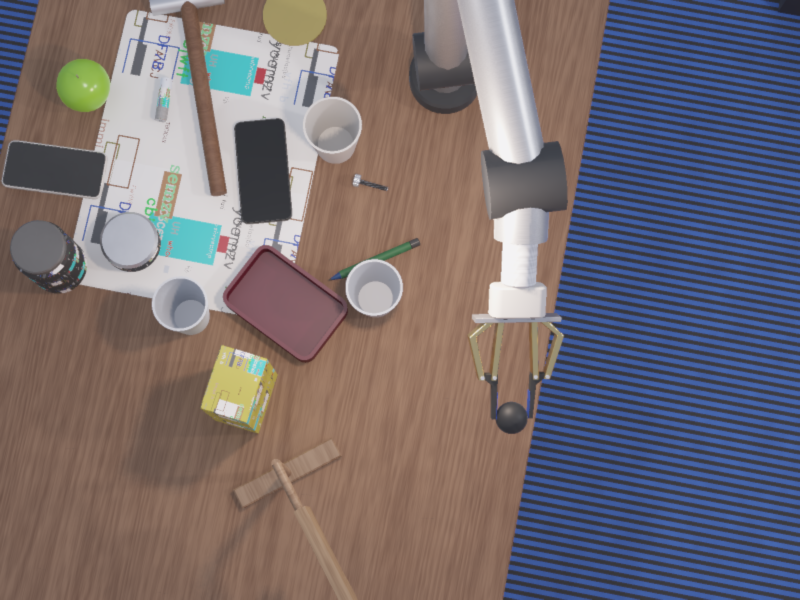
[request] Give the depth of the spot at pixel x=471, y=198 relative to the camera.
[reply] 2.22 m
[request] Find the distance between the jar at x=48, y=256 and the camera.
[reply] 2.06 m
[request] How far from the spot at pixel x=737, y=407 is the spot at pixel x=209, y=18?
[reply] 1.38 m
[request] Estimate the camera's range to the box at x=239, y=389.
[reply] 2.00 m
